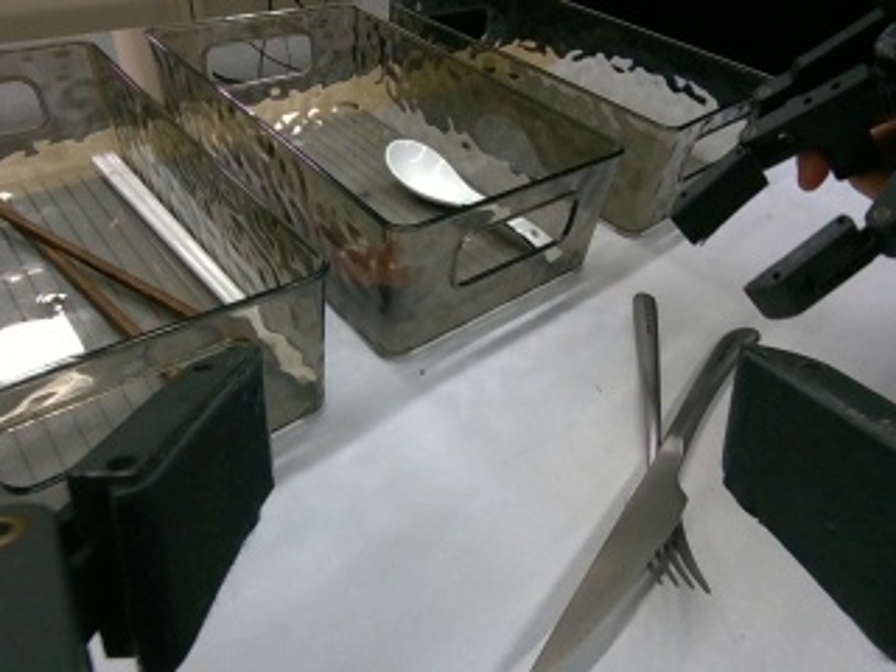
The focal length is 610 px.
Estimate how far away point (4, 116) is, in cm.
34.9
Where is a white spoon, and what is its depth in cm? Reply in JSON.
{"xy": [427, 175], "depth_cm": 39.4}
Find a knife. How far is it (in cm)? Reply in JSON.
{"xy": [653, 508], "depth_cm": 23.5}
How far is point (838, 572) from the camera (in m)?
0.073
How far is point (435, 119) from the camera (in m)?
0.426
